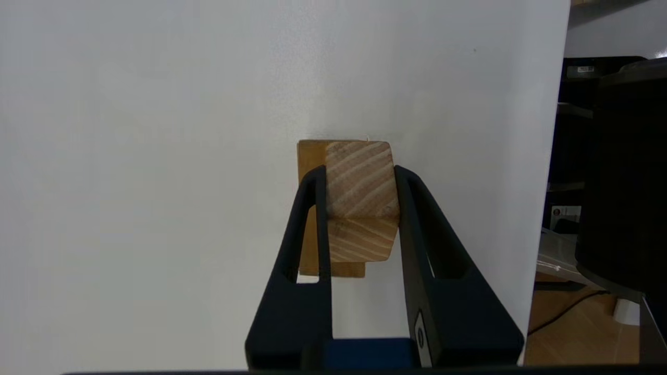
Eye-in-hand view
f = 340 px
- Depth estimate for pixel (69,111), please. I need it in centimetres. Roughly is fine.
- 18 cm
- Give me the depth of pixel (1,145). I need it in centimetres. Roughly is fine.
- 19 cm
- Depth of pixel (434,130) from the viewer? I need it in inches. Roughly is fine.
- 7 in
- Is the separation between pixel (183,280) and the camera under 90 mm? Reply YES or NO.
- NO
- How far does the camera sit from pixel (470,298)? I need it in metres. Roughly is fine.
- 0.08 m
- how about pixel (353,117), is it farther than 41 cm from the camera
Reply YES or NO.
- NO
